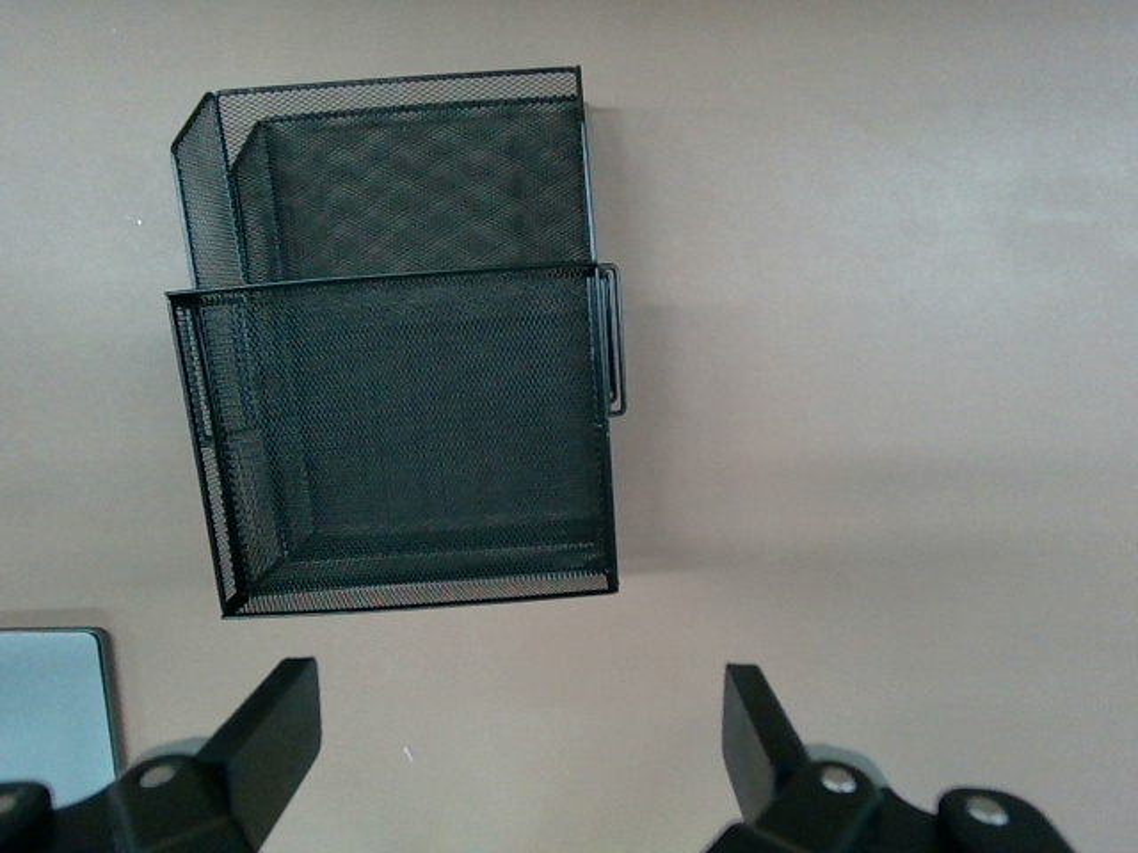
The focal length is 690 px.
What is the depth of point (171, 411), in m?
0.553
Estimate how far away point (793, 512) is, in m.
0.566
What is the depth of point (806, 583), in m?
0.575
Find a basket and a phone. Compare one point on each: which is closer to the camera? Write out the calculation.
Basket: pixel (397, 324), depth: about 53.3 cm
Phone: pixel (61, 738), depth: about 59.6 cm
Compare the depths: 53.3 < 59.6
Closer: basket
